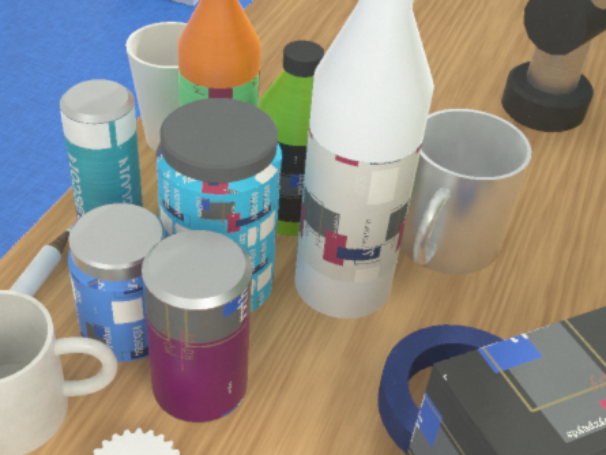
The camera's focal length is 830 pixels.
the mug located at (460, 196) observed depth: 62.2cm
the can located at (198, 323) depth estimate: 48.0cm
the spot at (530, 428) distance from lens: 33.3cm
